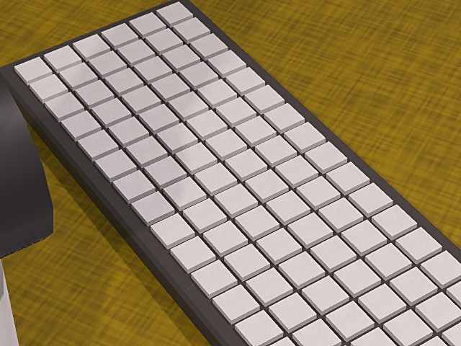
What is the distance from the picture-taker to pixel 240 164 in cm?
64.8

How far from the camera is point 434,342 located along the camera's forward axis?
0.562 meters

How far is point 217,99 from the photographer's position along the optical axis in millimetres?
686

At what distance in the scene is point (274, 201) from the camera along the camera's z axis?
2.062 feet

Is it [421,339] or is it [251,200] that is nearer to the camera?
[421,339]

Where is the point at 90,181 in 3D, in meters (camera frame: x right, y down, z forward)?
(-0.073, 0.004, 0.645)

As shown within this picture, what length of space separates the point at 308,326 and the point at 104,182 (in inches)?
5.58

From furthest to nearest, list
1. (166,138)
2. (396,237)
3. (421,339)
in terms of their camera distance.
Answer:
(166,138) → (396,237) → (421,339)

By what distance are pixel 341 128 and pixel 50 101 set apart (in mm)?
163

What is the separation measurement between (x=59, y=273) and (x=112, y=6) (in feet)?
0.736

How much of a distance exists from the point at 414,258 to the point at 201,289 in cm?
10.4

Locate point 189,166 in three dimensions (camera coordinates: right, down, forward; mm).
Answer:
(-21, -4, 648)

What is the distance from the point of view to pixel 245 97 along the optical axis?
68.9 centimetres

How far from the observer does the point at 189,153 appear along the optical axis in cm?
65.5

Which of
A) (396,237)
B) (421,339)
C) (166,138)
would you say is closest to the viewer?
(421,339)

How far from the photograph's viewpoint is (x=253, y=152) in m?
0.655

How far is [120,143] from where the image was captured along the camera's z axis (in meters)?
0.664

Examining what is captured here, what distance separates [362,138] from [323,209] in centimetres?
8.1

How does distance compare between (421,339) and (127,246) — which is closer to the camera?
(421,339)

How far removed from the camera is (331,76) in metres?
0.729

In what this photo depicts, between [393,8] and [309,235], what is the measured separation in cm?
22.2

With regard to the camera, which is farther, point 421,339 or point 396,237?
point 396,237

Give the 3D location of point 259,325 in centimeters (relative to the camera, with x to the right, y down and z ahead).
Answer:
(1.3, 7.0, 57.1)
